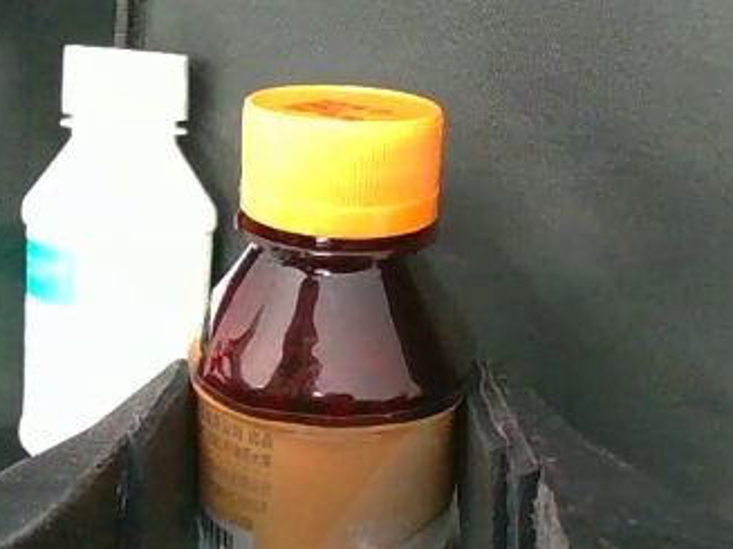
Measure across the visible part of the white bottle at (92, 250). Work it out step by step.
Real span ≈ 4.3 cm
Edges: (27, 250), (211, 252)
Apparent span = √((211 - 27)² + (252 - 250)²) = 184 px
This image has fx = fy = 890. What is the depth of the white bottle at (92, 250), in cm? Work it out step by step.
Depth = focal length · real span / apparent span = 890 · 4.3 / 184 = 20.8 cm
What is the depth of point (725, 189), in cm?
17.7
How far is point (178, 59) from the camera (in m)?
0.208
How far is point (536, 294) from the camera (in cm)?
20.0
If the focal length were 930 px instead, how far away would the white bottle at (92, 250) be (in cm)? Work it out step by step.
Depth = focal length · real span / apparent span = 930 · 4.3 / 184 = 21.7 cm
